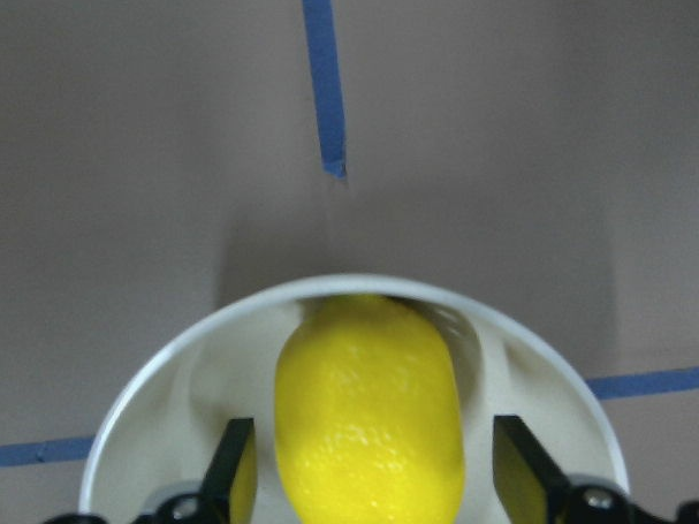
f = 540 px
The z-distance from the camera to the lemon at (367, 409) is 15.2 centimetres.
Relative to where the gripper currently aims, the lemon at (367, 409) lies 0.2 centimetres left and 1.3 centimetres up.
